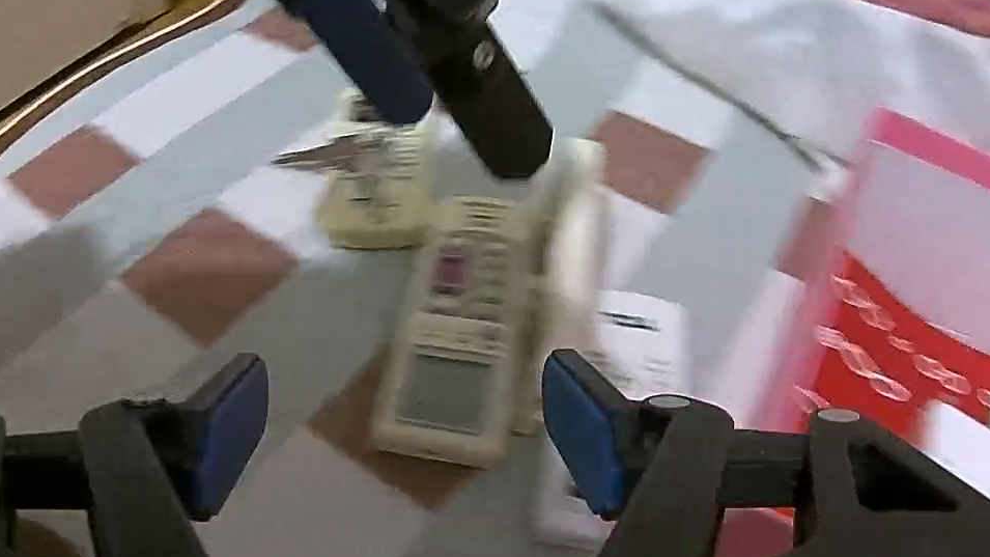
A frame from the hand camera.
Find the true width of the white TCL remote @ (449, 390). Roughly is fine. Say it as you would aloud. fifty-two millimetres
Estimate how far from the lens the pink box @ (967, 235) is. Roughly is fine. Say it as you would aloud. two hundred eighty-four millimetres
